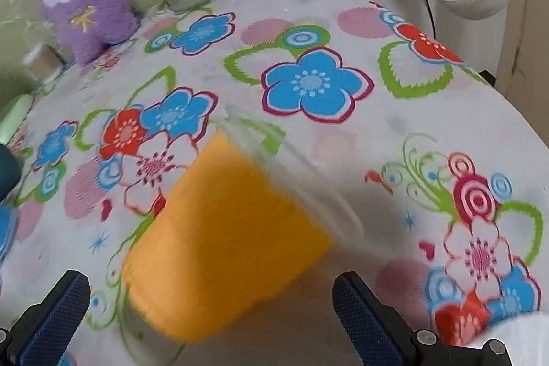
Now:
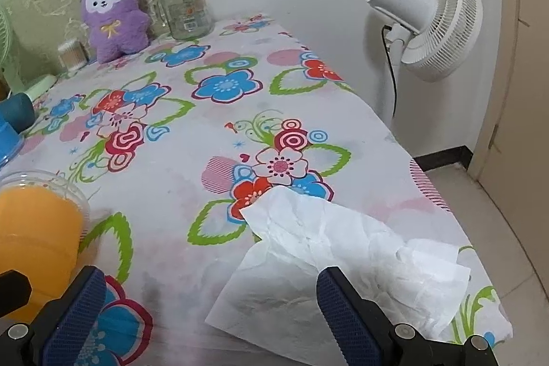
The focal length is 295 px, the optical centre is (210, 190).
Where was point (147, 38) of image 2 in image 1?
[134, 18]
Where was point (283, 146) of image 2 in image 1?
[471, 216]
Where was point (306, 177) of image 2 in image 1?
[513, 273]
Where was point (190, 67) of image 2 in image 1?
[225, 52]
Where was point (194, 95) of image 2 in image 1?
[268, 108]
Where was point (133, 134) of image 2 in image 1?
hidden
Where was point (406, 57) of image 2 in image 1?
out of view
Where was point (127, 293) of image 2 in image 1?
out of view
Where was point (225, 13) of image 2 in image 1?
out of view
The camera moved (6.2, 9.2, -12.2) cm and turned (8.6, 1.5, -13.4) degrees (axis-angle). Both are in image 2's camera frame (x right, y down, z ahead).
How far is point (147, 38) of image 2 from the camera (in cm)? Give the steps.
In image 1: (134, 18)
Lens distortion: too large to triangulate
Estimated depth ≈ 56.1 cm
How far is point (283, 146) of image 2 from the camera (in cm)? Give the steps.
In image 1: (471, 216)
Lens distortion: too large to triangulate
Estimated depth ≈ 22.4 cm
